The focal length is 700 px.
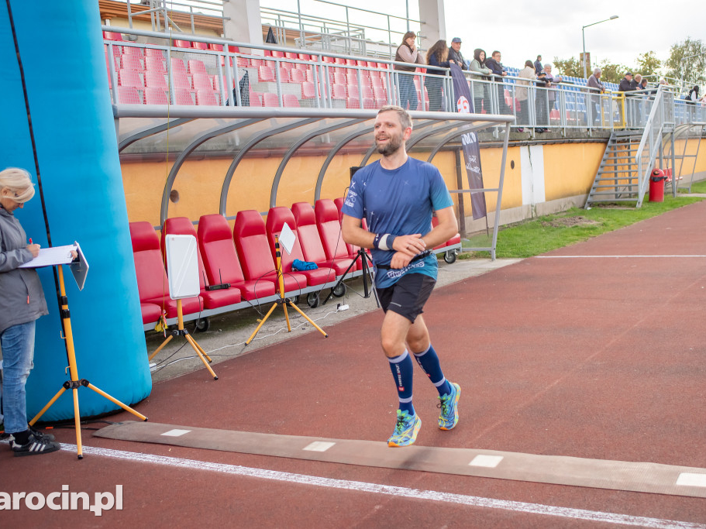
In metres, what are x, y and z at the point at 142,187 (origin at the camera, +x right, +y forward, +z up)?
(-2.88, 9.49, 1.05)

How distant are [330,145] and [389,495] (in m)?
8.74

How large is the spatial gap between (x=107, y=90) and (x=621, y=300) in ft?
21.8

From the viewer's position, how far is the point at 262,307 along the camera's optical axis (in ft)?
35.2

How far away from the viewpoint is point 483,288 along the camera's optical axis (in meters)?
10.9

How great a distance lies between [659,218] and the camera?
766 inches

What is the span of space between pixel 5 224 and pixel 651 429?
466 centimetres

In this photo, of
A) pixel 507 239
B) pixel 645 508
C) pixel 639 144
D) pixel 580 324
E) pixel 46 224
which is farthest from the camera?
pixel 639 144

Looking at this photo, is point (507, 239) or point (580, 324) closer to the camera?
point (580, 324)

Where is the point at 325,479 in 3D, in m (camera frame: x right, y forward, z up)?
(-0.17, 4.18, -1.29)

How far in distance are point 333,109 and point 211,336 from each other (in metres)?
3.51

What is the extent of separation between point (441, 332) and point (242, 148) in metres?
4.27

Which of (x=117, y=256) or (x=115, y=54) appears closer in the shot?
(x=117, y=256)

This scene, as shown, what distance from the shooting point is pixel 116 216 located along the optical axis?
19.5 feet

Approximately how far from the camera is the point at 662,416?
482cm

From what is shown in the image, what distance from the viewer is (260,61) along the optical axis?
13.4 meters

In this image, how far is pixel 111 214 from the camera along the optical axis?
5896 millimetres

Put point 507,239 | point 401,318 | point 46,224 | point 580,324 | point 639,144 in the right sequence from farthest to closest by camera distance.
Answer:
point 639,144 > point 507,239 > point 580,324 > point 46,224 > point 401,318

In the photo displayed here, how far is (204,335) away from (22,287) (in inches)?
163

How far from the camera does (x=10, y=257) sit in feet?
15.9

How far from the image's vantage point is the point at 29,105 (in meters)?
5.43

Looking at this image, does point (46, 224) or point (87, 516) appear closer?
point (87, 516)

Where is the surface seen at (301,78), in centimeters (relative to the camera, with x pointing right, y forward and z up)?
(-103, 1410, 376)
